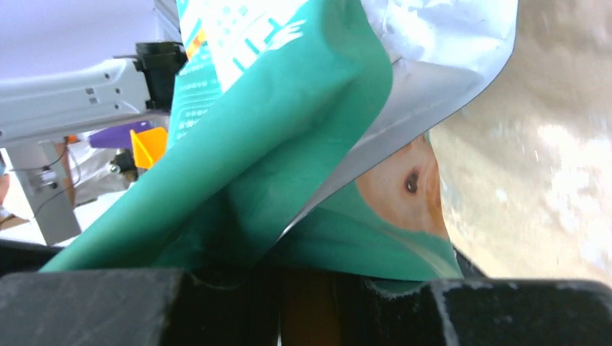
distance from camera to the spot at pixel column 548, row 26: 18.2 cm
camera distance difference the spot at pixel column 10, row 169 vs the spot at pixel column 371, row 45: 92.2 cm
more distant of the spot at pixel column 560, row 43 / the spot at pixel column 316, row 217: the spot at pixel column 560, row 43
